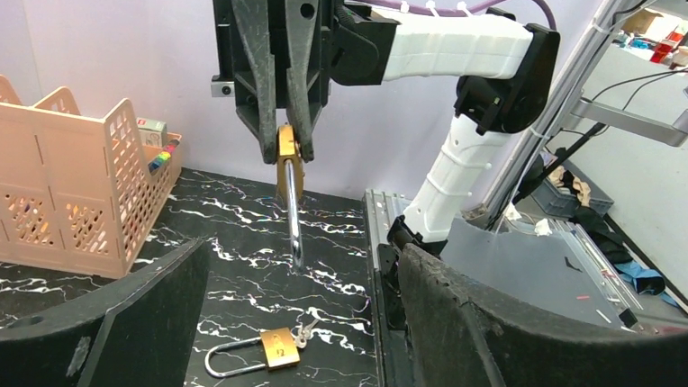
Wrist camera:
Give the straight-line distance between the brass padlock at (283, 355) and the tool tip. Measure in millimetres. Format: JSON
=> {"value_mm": 438}
